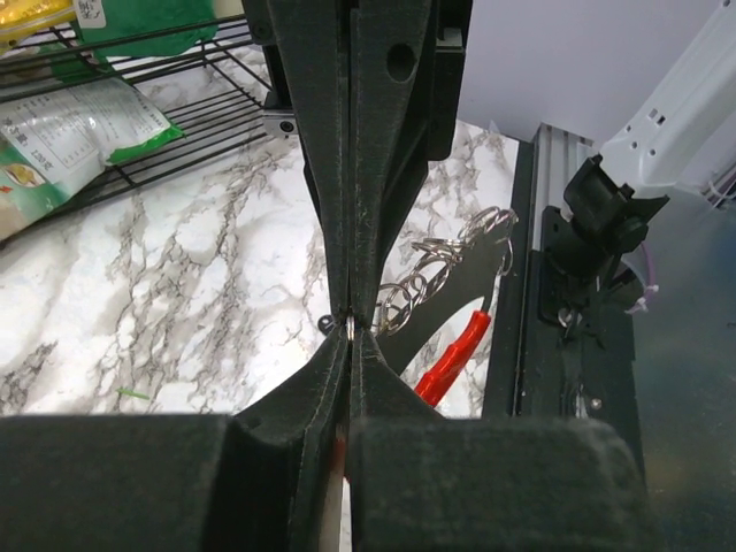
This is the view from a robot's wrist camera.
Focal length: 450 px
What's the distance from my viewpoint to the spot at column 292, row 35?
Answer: About 122 millimetres.
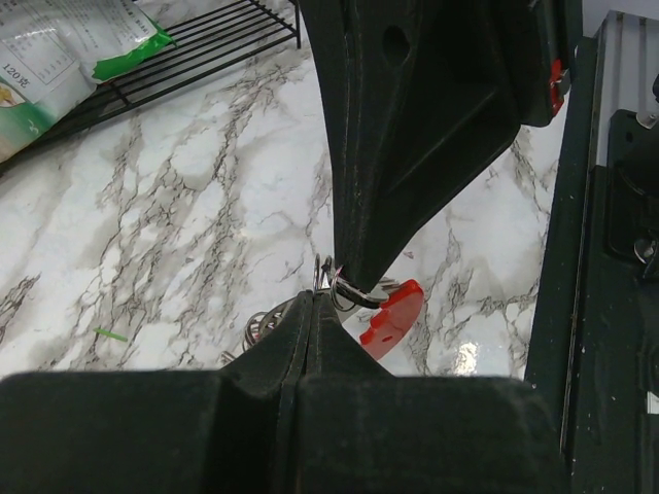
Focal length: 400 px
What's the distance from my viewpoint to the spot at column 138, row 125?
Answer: About 411 millimetres.
